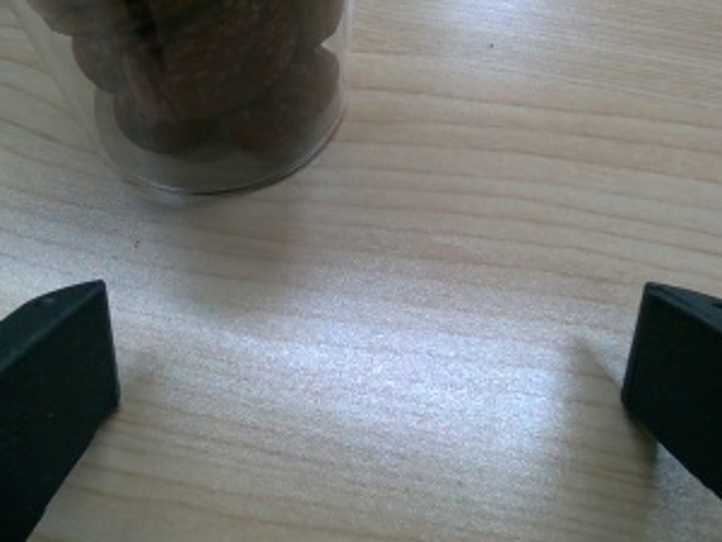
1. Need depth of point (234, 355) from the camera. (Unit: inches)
About 5.3 inches.
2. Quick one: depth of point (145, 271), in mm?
144 millimetres, roughly.
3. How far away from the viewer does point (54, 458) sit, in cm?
I'd say 7.5 centimetres.
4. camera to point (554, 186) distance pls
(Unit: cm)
Roughly 16.5 centimetres.
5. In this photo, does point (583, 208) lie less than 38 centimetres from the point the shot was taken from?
yes
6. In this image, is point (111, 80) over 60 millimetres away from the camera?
yes
